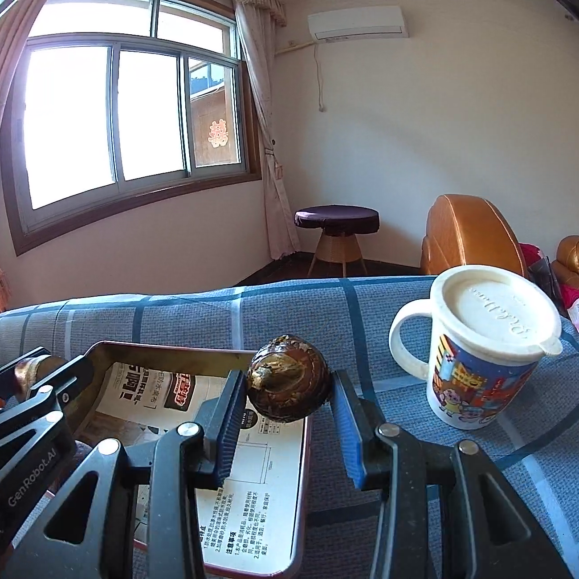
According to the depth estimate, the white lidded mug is 117 millimeters from the camera.
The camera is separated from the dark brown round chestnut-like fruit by 109 millimeters.
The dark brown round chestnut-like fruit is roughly 37 millimeters across.
